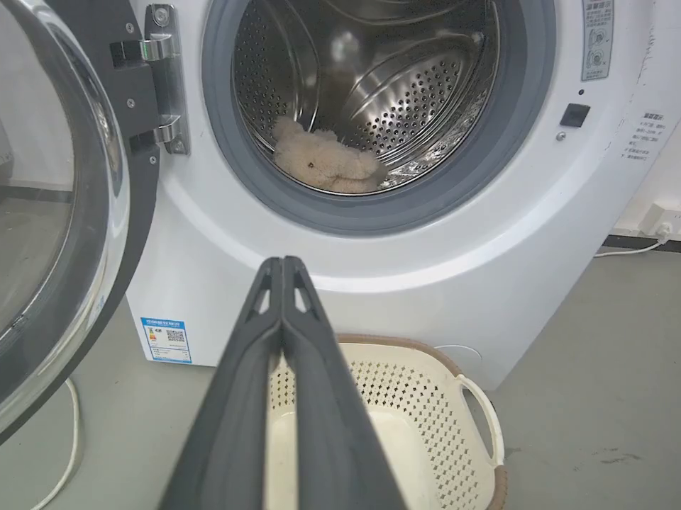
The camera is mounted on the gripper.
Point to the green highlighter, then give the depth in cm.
green highlighter not visible
Give a pixel on the steel drum, and its distance along the optical axis in cm.
(410, 85), 70.5 centimeters
